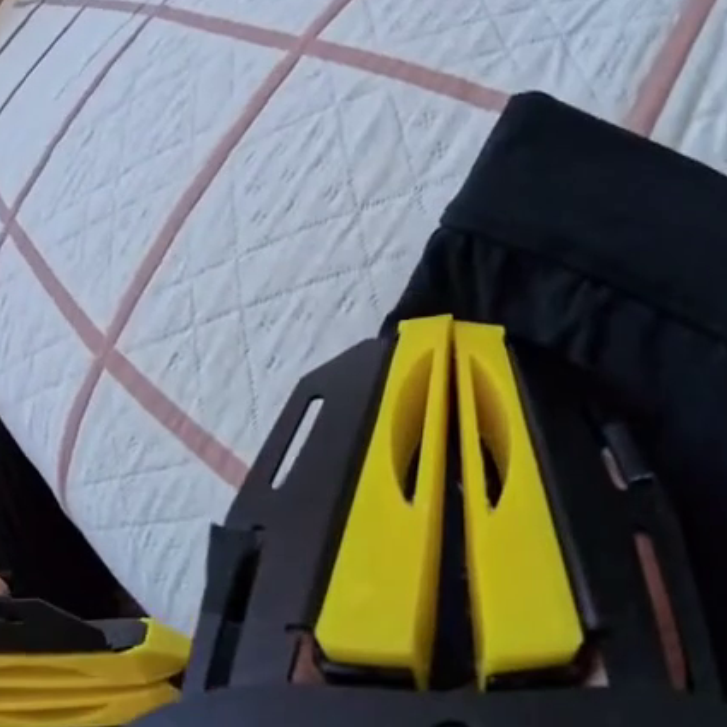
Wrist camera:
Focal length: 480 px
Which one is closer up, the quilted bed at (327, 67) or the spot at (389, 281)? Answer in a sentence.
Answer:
In the comparison between the quilted bed at (327, 67) and the spot at (389, 281), the closer to the camera is the spot at (389, 281).
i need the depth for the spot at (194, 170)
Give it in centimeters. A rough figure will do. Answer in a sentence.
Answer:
From the lens, the spot at (194, 170) is about 23 cm away.
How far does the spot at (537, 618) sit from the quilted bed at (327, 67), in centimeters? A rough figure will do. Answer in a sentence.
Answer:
The quilted bed at (327, 67) and the spot at (537, 618) are 24 cm apart.
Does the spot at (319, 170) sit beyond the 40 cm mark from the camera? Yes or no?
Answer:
No
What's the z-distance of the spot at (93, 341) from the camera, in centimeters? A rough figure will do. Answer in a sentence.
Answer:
The camera sees the spot at (93, 341) at a depth of 23 cm.
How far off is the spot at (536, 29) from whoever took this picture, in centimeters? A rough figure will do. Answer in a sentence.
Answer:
The distance between the lens and the spot at (536, 29) is 18 cm.
